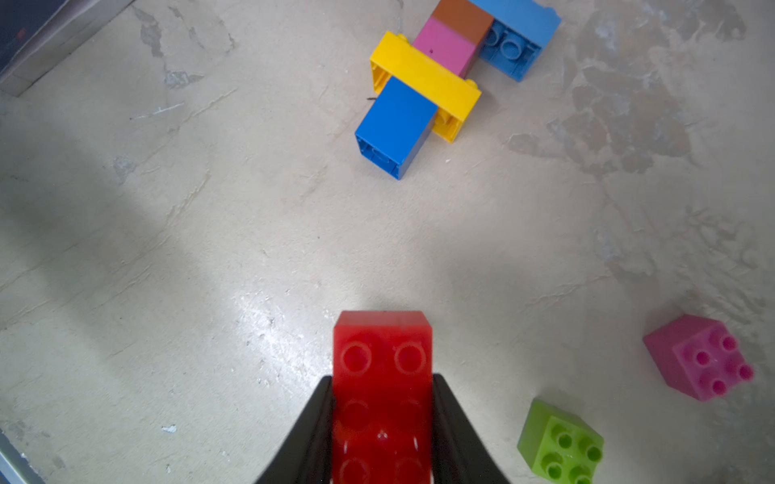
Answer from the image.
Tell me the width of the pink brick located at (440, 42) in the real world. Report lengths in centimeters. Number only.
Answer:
1.9
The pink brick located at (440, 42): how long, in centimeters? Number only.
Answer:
3.4
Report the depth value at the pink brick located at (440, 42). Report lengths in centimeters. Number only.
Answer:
15.4
